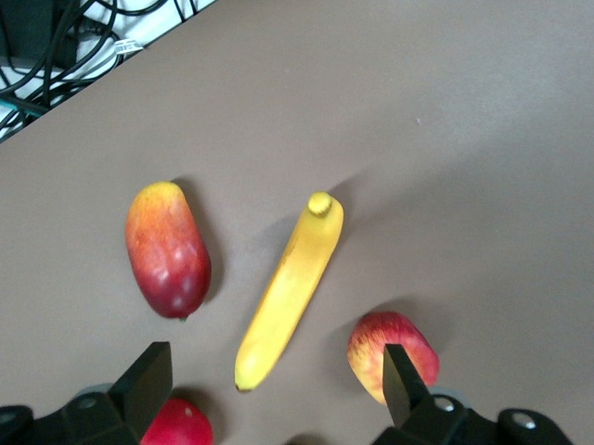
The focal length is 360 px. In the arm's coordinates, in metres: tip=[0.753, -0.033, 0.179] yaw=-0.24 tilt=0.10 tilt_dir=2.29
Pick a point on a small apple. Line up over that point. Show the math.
Small apple: at (180, 424)
Where the gripper would land: (301, 294)
Gap right in the image ≈ -0.109 m
Gap up in the image ≈ -0.116 m
Image right, in the arm's axes = (cos(yaw), sin(yaw)) = (cos(-0.24), sin(-0.24)) = (0.971, -0.238)
Image up, in the arm's axes = (-sin(yaw), cos(yaw)) = (0.238, 0.971)
Move = gap right × image right + gap up × image up = -0.109 × (0.971, -0.238) + (-0.116) × (0.238, 0.971) = (-0.133, -0.087) m
New position = tip + move = (0.753, -0.033) + (-0.133, -0.087) = (0.620, -0.120) m
Distance to move = √((-0.133)² + (-0.087)²) = 0.159 m
Lined up already (within 0.02 m)? 0.159 ≥ 0.02, so no
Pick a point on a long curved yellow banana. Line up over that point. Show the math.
Long curved yellow banana: at (290, 291)
Where the gripper would land: (301, 294)
Gap right in the image ≈ -0.010 m
Gap up in the image ≈ 0.002 m
Image right, in the arm's axes = (cos(yaw), sin(yaw)) = (cos(-0.24), sin(-0.24)) = (0.971, -0.238)
Image up, in the arm's axes = (-sin(yaw), cos(yaw)) = (0.238, 0.971)
Move = gap right × image right + gap up × image up = -0.010 × (0.971, -0.238) + 0.002 × (0.238, 0.971) = (-0.009, 0.004) m
New position = tip + move = (0.753, -0.033) + (-0.009, 0.004) = (0.744, -0.029) m
Distance to move = √((-0.009)² + 0.004²) = 0.010 m
Lined up already (within 0.02 m)? 0.010 < 0.02, so yes
